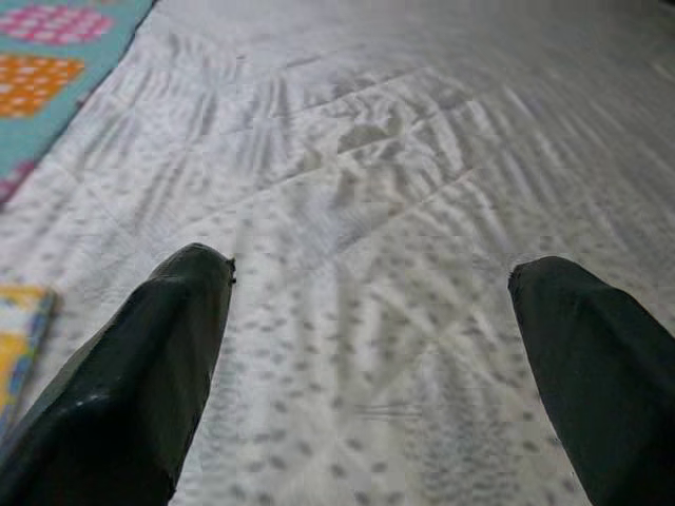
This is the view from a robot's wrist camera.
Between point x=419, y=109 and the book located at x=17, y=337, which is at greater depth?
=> That would be point x=419, y=109.
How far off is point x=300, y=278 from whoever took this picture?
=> The depth is 31.3 cm.
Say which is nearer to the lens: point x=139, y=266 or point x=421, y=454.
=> Point x=421, y=454 is in front.
